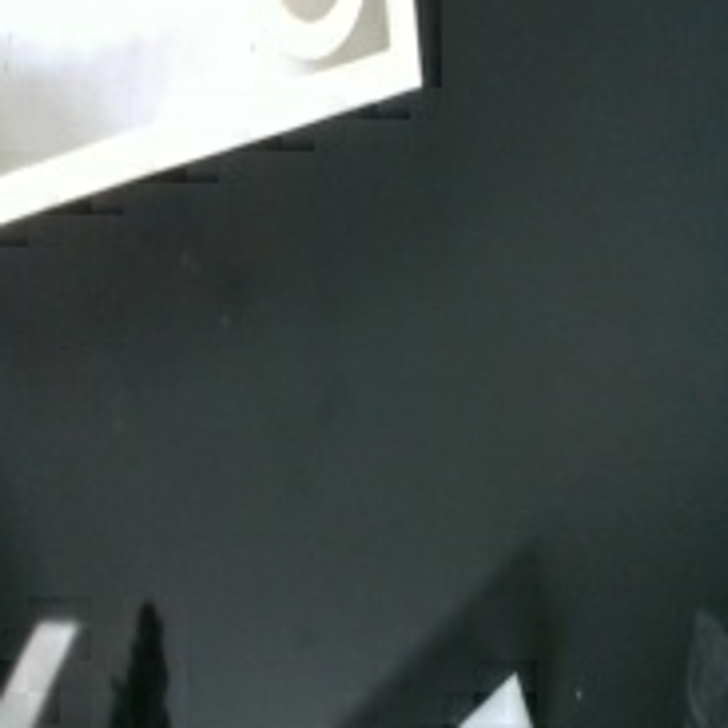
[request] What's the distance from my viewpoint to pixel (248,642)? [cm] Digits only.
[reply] 20.9
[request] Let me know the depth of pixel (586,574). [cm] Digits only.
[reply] 20.9
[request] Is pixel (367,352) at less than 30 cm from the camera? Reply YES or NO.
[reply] YES.
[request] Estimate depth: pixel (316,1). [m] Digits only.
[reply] 0.176
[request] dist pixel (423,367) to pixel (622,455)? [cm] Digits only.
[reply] 6.8
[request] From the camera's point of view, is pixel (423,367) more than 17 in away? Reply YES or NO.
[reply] NO.
